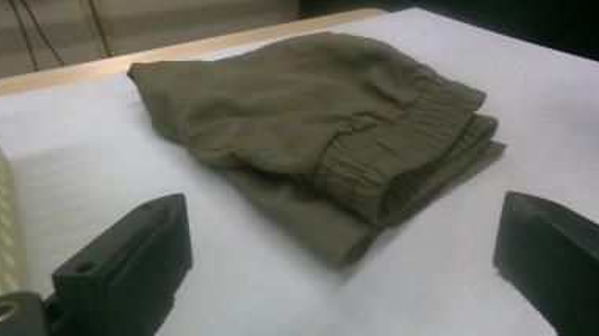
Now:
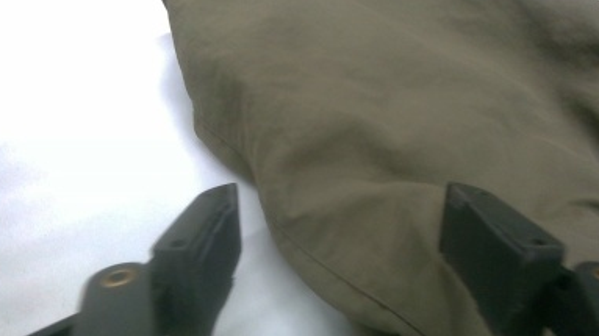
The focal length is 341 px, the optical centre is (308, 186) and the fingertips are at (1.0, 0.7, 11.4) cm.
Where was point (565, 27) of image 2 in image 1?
[348, 51]
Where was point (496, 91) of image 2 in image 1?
[314, 85]
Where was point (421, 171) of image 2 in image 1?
[257, 114]
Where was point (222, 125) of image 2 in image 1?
[163, 117]
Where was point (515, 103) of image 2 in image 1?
[326, 89]
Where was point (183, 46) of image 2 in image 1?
[142, 90]
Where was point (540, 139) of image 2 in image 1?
[340, 101]
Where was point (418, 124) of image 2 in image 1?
[260, 99]
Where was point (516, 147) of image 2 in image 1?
[324, 104]
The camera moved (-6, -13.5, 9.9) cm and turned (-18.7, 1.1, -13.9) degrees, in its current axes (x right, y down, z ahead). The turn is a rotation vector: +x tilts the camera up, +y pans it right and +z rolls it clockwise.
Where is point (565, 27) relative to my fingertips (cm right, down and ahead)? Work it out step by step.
In image 1: (348, 51)
Lens distortion: small
With the camera's turn undone = (348, 51) rotated by (18.7, -1.1, 13.9) degrees = (402, -84)
Disparity in x = 402 - 565 = -163 px
Pixels from centre = 402 - 308 = 94 px
Depth = (focal length * move right - pixels from centre * move ahead) / disparity = (341 * (-6) - 94 * 9.9) / (-163) = (-2046 - 930.6) / (-163) = -2976.6 / (-163) = 18.3 cm
Right of the camera = (x - centre x) * depth / focal length = (565 - 308) * 18.3 / 341 = 13.8 cm
Down from the camera = (y - centre y) * depth / focal length = (27 - 186) * 18.3 / 341 = -8.5 cm
Offset = (right, down, depth) - fingertips = (13.8, -8.5, 18.3) - (1.0, 0.7, 11.4) = (12.8, -9.2, 6.9) cm
Is that point where the fingertips would close? no
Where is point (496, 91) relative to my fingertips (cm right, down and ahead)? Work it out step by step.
In image 1: (314, 85)
Lens distortion: small
With the camera's turn undone = (314, 85) rotated by (18.7, -1.1, 13.9) degrees = (351, -48)
Disparity in x = 351 - 496 = -145 px
Pixels from centre = 351 - 308 = 43 px
Depth = (focal length * move right - pixels from centre * move ahead) / disparity = (341 * (-6) - 43 * 9.9) / (-145) = (-2046 - 425.7) / (-145) = -2471.7 / (-145) = 17.0 cm
Right of the camera = (x - centre x) * depth / focal length = (496 - 308) * 17.0 / 341 = 9.4 cm
Down from the camera = (y - centre y) * depth / focal length = (91 - 186) * 17.0 / 341 = -4.7 cm
Offset = (right, down, depth) - fingertips = (9.4, -4.7, 17.0) - (1.0, 0.7, 11.4) = (8.4, -5.4, 5.6) cm
Is that point where the fingertips would close? no
